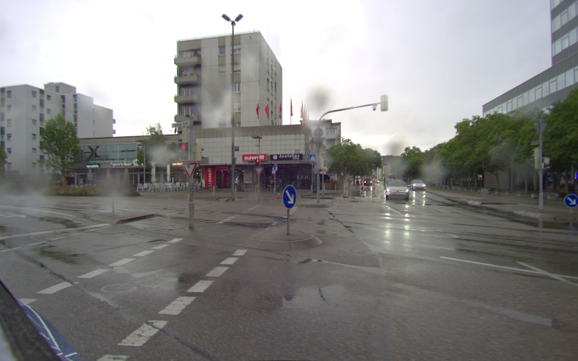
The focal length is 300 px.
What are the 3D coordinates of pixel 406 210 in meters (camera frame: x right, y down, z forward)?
(6.40, 1.58, 15.81)

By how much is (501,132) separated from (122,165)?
52.0m

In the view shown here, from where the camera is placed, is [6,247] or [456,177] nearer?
[6,247]

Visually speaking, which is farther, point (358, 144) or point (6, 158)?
point (6, 158)

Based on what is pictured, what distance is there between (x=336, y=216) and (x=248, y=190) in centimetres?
2283

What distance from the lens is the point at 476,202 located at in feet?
70.3

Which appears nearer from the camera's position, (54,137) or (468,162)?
(54,137)

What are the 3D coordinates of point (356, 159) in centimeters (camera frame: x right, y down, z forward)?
(991, -268, 4130)

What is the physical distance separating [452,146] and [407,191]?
123 feet

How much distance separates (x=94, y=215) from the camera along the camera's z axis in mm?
14174

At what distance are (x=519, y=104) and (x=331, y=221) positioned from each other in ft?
177

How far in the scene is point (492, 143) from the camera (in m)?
44.2

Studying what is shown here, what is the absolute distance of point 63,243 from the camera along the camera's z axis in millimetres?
7711

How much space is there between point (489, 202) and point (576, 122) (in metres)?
12.8

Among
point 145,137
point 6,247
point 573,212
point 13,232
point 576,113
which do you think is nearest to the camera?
point 6,247

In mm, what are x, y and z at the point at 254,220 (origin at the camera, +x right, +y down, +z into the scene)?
(-1190, 1584, 11826)

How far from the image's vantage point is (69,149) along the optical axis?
42.7 meters

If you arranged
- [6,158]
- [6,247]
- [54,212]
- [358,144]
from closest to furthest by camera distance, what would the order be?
[6,247], [54,212], [358,144], [6,158]

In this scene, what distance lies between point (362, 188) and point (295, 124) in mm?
13129

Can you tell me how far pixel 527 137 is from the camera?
34.8 metres

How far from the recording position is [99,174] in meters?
50.6

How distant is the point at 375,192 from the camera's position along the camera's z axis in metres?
28.1

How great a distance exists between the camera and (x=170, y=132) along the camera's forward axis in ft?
161
